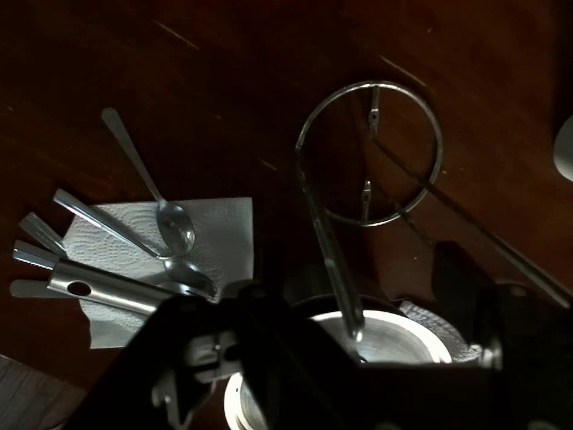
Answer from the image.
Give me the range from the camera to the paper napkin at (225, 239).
15.6 in
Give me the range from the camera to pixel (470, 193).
16.0 in
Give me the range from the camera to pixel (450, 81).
14.4 in
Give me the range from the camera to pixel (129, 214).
15.0 in
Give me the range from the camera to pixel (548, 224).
16.8 in
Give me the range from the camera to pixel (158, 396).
3.4 in
